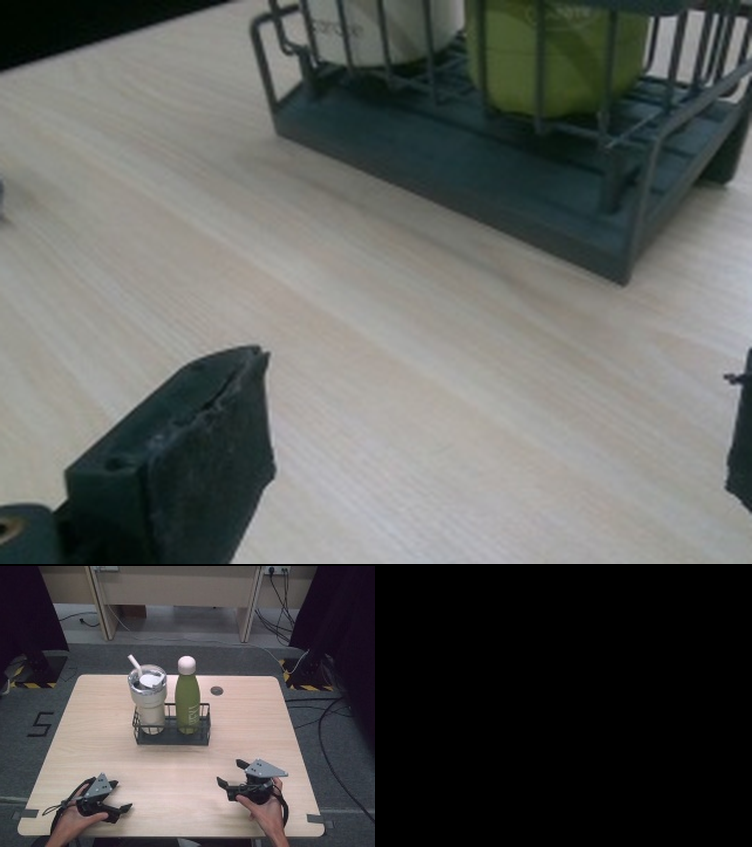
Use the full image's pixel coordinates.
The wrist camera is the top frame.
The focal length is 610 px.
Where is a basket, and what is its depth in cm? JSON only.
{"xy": [510, 157], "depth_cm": 26.8}
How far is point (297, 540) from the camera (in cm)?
16.6
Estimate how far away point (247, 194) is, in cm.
30.3
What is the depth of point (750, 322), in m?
0.214
